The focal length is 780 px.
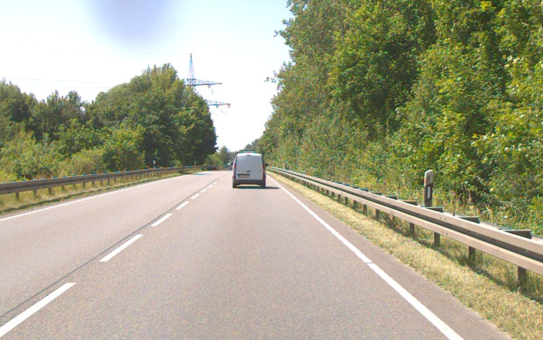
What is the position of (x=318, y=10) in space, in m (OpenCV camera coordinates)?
(3.26, -10.46, 53.49)

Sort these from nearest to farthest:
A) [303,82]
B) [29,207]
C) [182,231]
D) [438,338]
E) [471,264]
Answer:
[438,338] < [471,264] < [182,231] < [29,207] < [303,82]

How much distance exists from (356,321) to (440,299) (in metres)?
1.48

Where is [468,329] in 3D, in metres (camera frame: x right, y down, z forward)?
(1.77, 1.36, 7.01)

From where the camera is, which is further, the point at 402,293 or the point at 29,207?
the point at 29,207

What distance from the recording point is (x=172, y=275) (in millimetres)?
10398

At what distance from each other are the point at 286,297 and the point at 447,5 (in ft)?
77.3

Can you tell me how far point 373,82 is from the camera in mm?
37925

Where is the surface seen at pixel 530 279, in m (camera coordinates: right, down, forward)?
(2.91, 1.18, 8.78)

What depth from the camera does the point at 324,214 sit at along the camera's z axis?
69.5ft

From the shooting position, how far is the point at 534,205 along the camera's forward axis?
48.3 feet

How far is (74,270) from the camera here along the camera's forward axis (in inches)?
421

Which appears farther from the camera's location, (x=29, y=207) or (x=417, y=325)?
(x=29, y=207)

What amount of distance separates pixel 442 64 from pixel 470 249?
16.4 metres

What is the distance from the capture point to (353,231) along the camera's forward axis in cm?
1656

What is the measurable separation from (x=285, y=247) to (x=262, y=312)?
5.64 meters

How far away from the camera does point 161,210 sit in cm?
2276

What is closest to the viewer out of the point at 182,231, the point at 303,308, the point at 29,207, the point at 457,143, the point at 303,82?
the point at 303,308

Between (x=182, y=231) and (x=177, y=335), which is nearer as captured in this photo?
(x=177, y=335)

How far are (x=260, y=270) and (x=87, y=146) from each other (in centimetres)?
4983

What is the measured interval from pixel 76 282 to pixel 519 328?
5.40 m

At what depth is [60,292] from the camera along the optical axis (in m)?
8.93

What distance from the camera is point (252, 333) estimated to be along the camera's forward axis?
681 centimetres
